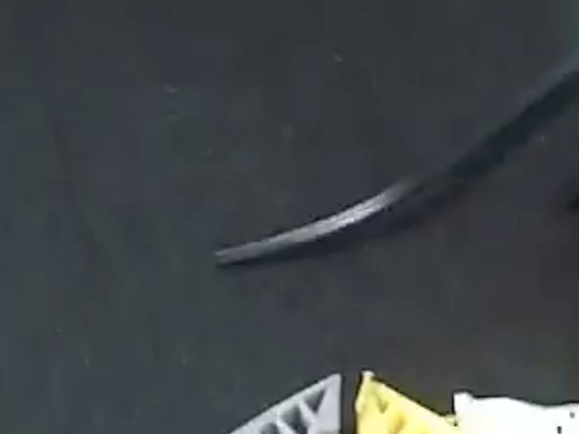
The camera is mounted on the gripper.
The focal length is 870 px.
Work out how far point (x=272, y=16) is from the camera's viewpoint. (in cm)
27.2

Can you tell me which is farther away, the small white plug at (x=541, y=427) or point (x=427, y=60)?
point (x=427, y=60)

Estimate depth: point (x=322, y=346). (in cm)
23.7

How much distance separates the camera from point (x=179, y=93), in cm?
27.6

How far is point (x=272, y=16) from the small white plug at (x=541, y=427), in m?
0.147

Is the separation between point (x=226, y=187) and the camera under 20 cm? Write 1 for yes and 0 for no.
0

